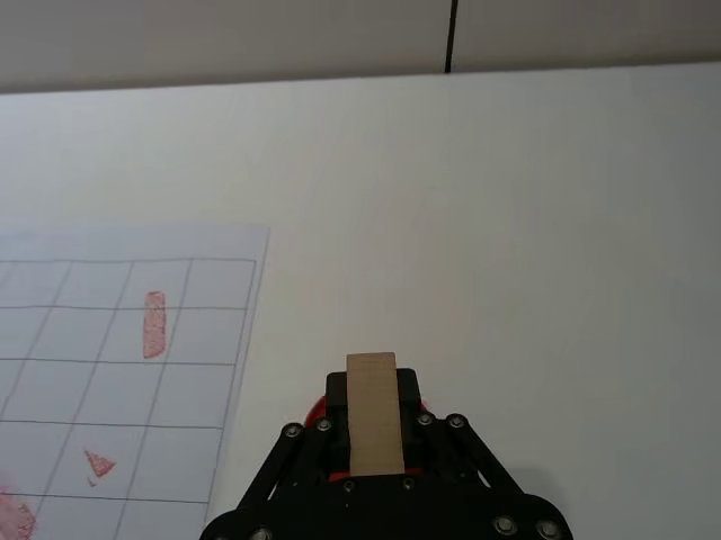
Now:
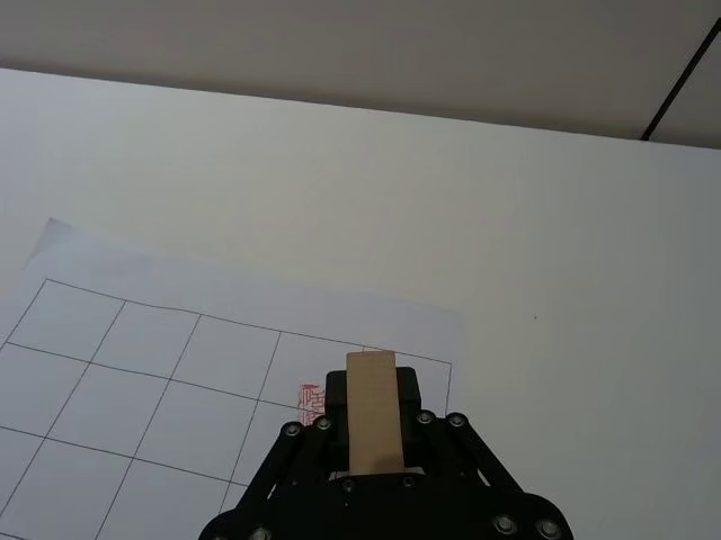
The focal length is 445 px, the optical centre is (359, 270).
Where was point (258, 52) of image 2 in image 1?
[126, 52]
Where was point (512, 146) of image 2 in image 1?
[337, 95]
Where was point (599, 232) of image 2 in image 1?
[401, 147]
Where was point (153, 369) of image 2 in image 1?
[70, 298]
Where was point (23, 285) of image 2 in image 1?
out of view
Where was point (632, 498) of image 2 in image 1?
[411, 322]
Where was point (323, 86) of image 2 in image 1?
[186, 71]
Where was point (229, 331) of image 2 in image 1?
[123, 263]
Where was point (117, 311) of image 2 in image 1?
[39, 263]
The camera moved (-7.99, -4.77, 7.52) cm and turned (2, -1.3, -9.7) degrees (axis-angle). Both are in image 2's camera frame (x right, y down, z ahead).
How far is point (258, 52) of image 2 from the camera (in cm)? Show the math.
In image 1: (126, 52)
Lens distortion: small
With the camera's turn undone = (126, 52) rotated by (-2, 1.3, 9.7) degrees = (180, 39)
Disparity in x = 180 - 258 = -78 px
Pixels from centre = 180 - 359 = -179 px
Depth = (focal length × move right - pixels from centre × move ahead) / disparity = (445 × (-7.99) - (-179) × 7.52) / (-78) = (-3555.55 - (-1346.08)) / (-78) = -2209.47 / (-78) = 28.3 cm
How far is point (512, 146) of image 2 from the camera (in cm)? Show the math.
In image 1: (337, 95)
Lens distortion: small
With the camera's turn undone = (337, 95) rotated by (-2, 1.3, 9.7) degrees = (375, 112)
Disparity in x = 375 - 512 = -137 px
Pixels from centre = 375 - 359 = 16 px
Depth = (focal length × move right - pixels from centre × move ahead) / disparity = (445 × (-7.99) - 16 × 7.52) / (-137) = (-3555.55 - 120.32) / (-137) = -3675.87 / (-137) = 26.8 cm
